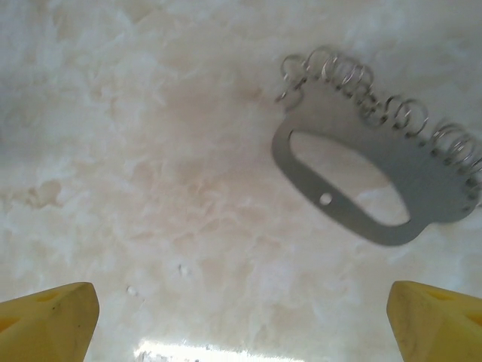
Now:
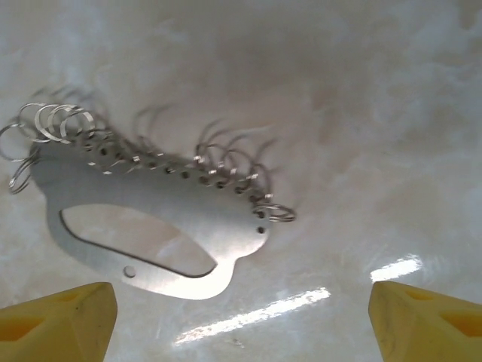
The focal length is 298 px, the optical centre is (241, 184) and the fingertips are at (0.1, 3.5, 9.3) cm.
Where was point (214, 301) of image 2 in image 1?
[389, 251]
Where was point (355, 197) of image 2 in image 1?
out of view
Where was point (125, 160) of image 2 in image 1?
[375, 115]
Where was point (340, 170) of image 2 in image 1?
out of view
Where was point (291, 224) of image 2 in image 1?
out of view
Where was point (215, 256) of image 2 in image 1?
[411, 215]
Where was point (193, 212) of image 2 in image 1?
[410, 174]
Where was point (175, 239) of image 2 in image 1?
[381, 189]
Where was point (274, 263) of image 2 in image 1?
[459, 240]
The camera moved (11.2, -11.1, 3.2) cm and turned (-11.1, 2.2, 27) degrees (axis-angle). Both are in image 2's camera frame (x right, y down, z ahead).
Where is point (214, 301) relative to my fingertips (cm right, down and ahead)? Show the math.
Match in image 1: (389, 251)
Lens distortion: small
Corrected for the turn = (389, 251) rotated by (11.1, -2.2, -27) degrees = (376, 124)
Disparity in y = 124 - 301 = -177 px
Pixels from centre = 124 - 184 = -60 px
Depth = (focal length * move down - pixels from centre * move ahead) / disparity = (298 * (-11.1) - (-60) * 3.2) / (-177) = (-3307.8 - (-192)) / (-177) = -3115.8 / (-177) = 17.6 cm
Right of the camera = (x - centre x) * depth / focal length = (214 - 241) * 17.6 / 298 = -1.6 cm
Down from the camera = (y - centre y) * depth / focal length = (301 - 184) * 17.6 / 298 = 6.9 cm
Offset = (right, down, depth) - fingertips = (-1.6, 6.9, 17.6) - (0.1, 3.5, 9.3) = (-1.7, 3.4, 8.3) cm
Is that point where the fingertips would close? no
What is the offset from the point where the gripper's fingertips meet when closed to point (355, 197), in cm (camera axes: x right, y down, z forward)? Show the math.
Match in image 1: out of view, so can't triangulate
Estimated depth ~ 14.9 cm
Right of the camera = (x - centre x) * depth / focal length = (355 - 241) * 14.9 / 298 = 5.7 cm
Down from the camera = (y - centre y) * depth / focal length = (197 - 184) * 14.9 / 298 = 0.7 cm
Offset = (right, down, depth) - fingertips = (5.7, 0.7, 14.9) - (0.1, 3.5, 9.3) = (5.6, -2.8, 5.6) cm
Is that point where the fingertips would close? no
